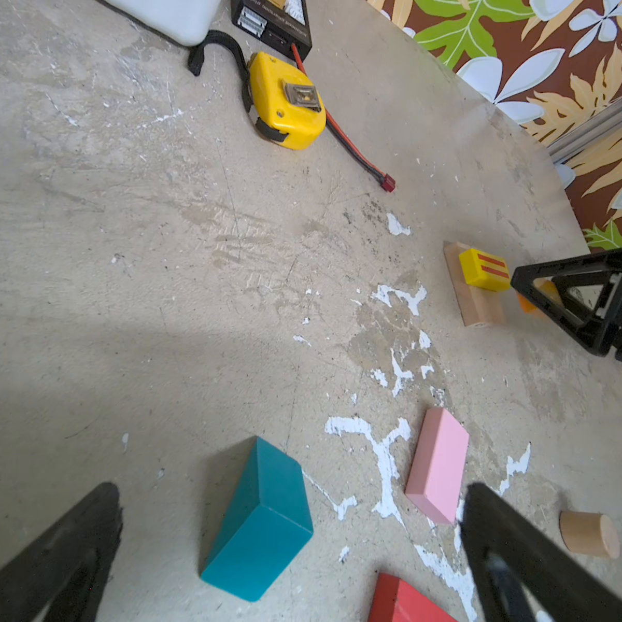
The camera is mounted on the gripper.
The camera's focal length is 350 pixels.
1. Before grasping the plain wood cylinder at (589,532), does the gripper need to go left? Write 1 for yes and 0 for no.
0
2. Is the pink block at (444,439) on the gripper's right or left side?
right
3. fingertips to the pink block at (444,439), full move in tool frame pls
right 0.102 m, down 0.088 m and forward 0.106 m
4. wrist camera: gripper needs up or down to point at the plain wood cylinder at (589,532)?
down
